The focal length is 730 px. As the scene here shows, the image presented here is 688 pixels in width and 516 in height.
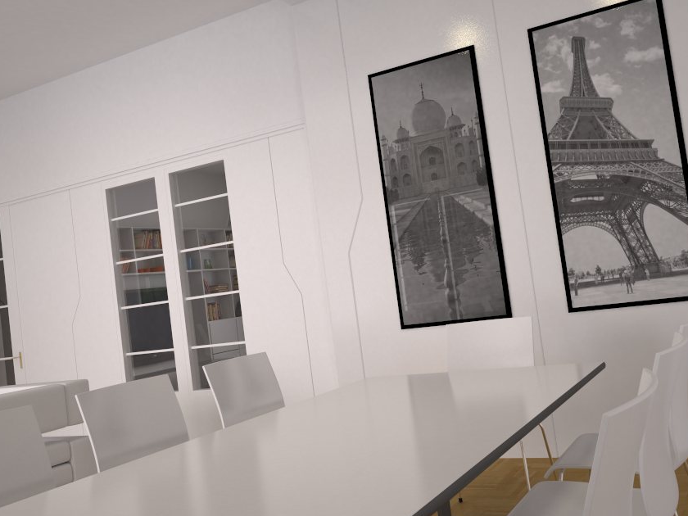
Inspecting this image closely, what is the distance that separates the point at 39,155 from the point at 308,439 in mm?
5657

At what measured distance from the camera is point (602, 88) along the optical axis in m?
4.24

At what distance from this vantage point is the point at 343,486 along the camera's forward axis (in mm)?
1713

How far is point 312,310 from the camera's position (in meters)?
5.51

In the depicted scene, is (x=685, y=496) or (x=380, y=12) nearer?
(x=685, y=496)

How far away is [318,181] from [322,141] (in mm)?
291

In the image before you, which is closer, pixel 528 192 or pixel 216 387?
pixel 216 387

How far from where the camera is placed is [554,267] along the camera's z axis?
4.43 meters

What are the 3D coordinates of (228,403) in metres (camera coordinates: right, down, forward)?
(-0.53, 0.67, 3.39)

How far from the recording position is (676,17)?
13.3ft

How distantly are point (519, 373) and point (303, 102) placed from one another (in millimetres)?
3072

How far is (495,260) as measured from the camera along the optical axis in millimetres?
4599

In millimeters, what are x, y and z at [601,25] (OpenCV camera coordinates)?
(1530, -1379, 4237)

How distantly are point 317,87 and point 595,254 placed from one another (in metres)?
2.30

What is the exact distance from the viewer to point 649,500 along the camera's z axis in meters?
1.78

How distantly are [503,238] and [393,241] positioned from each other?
771mm

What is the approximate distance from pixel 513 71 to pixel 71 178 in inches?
168

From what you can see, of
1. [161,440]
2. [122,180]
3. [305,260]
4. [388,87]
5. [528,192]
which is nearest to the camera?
[161,440]

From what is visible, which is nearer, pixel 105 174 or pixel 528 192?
pixel 528 192

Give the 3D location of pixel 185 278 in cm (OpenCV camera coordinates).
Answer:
(-134, 17, 620)

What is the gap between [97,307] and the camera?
6666 millimetres

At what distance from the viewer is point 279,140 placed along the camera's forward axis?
5.63m

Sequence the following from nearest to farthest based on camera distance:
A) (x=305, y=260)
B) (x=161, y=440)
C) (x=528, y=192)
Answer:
(x=161, y=440), (x=528, y=192), (x=305, y=260)
